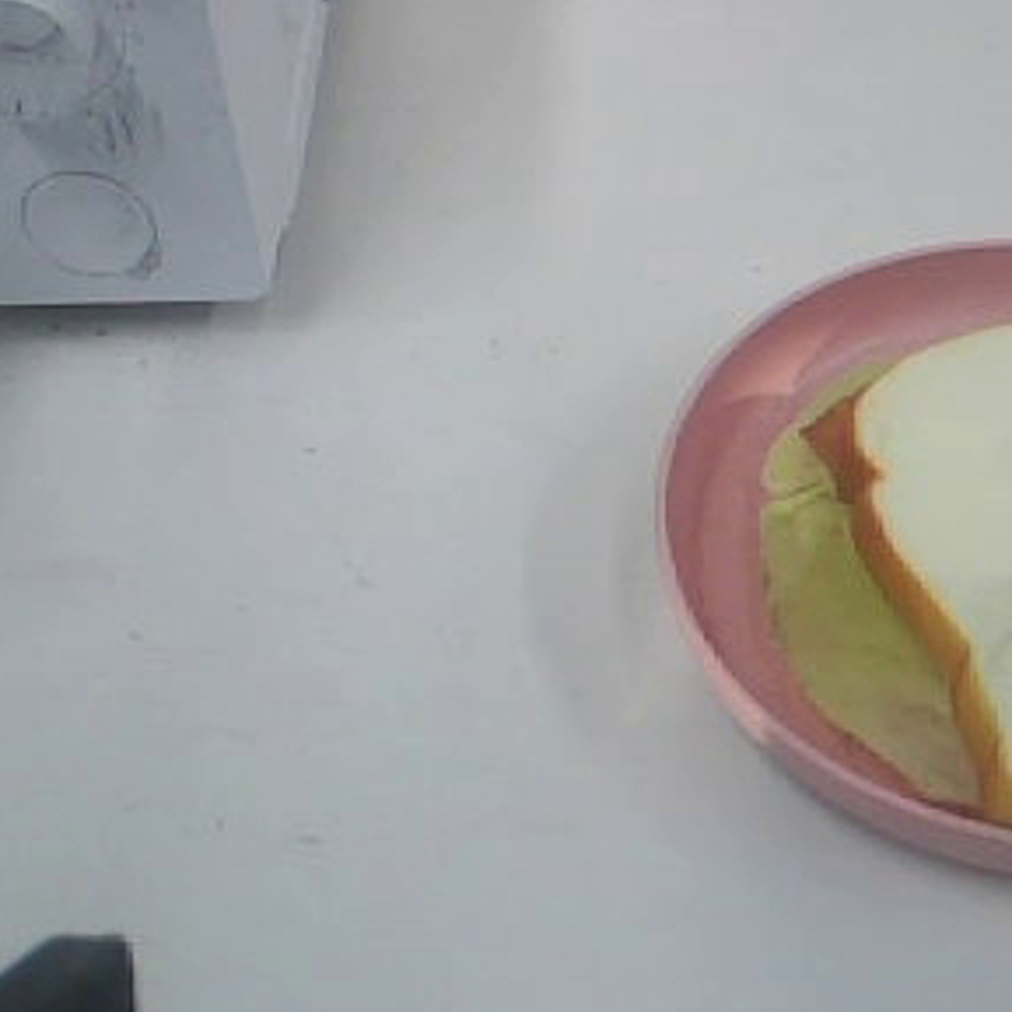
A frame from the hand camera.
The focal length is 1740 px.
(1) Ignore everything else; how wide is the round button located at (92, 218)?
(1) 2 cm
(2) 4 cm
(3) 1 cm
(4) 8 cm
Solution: (2) 4 cm
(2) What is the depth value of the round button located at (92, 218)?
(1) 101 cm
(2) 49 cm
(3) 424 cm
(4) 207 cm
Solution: (2) 49 cm
